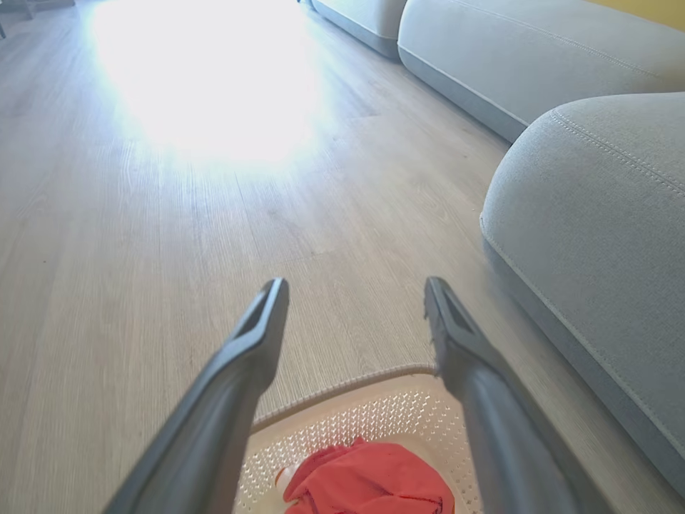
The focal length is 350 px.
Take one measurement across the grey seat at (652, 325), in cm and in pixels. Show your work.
True size ≈ 49.2 cm
Opposite edges: (652, 93), (652, 462)
Apparent size = 462 − 93 = 369 px
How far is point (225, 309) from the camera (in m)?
0.615
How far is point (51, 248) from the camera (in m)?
0.688
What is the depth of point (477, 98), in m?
1.153
